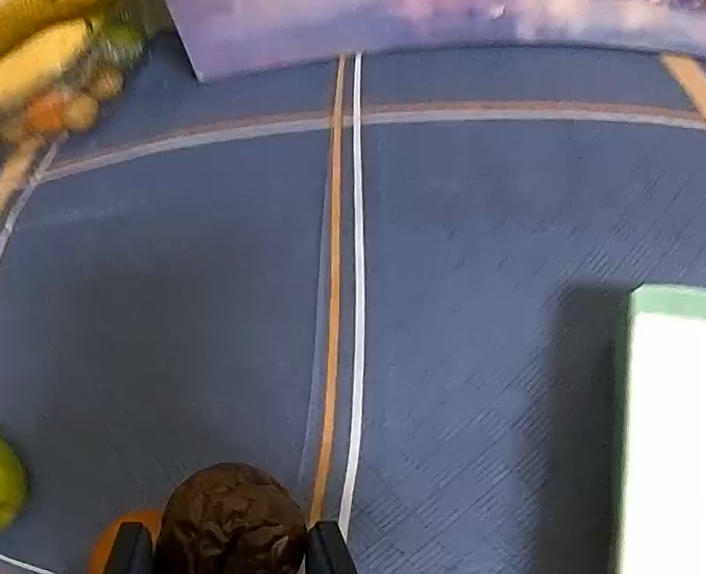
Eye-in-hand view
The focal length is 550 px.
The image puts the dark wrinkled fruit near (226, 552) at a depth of 4 inches.
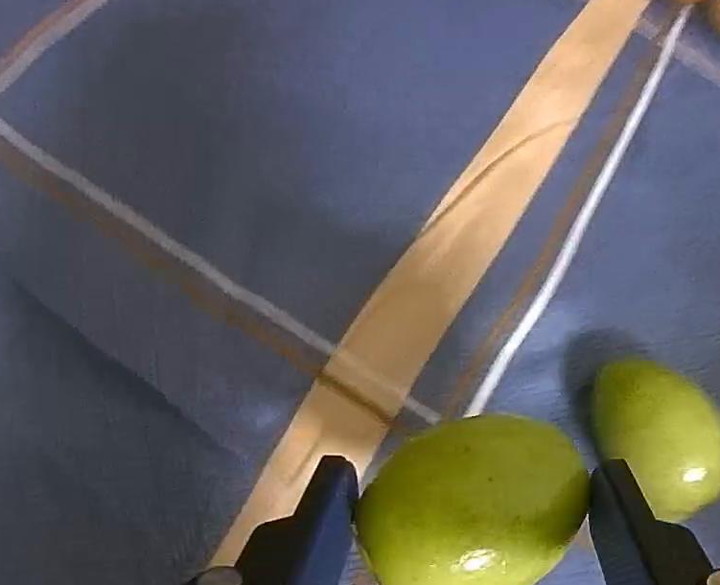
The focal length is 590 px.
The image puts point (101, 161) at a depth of 8 inches.
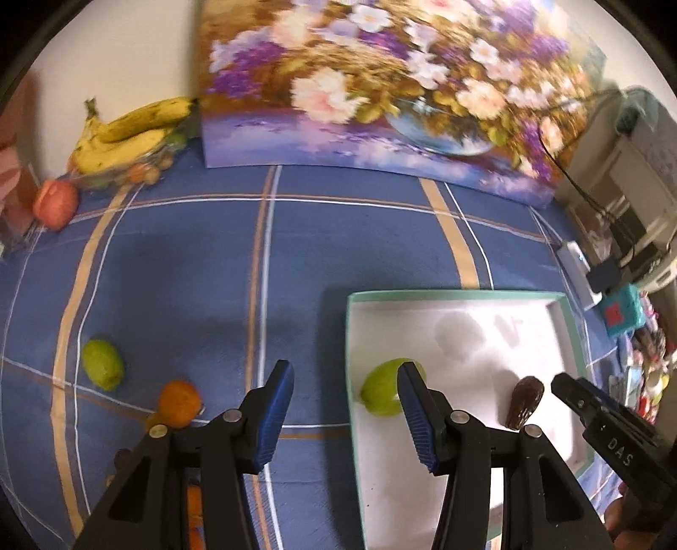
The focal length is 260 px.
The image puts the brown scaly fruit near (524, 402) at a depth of 7 inches.
